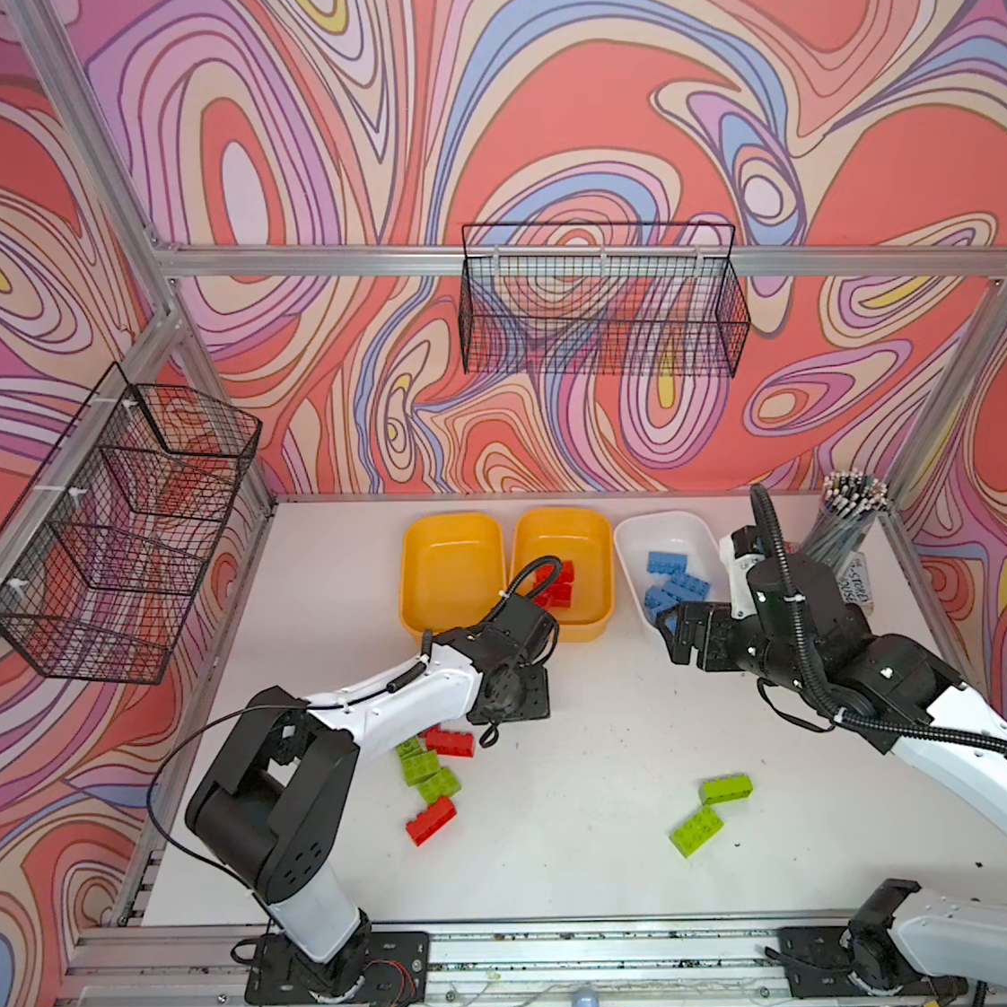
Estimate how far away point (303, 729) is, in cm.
49.9
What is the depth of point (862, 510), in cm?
95.6
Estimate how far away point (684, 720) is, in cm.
94.7
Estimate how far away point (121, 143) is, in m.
0.82
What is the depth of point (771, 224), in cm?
92.9
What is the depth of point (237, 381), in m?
1.08
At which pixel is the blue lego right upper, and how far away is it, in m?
(658, 561), 1.109 m
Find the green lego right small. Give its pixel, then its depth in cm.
(736, 786), 86.9 cm
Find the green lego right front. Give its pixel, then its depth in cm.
(691, 839), 83.0 cm
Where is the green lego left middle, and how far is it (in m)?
(415, 769), 0.882 m
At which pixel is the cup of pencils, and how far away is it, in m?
(853, 499), 0.966 m
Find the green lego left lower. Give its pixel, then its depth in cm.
(443, 784), 86.6 cm
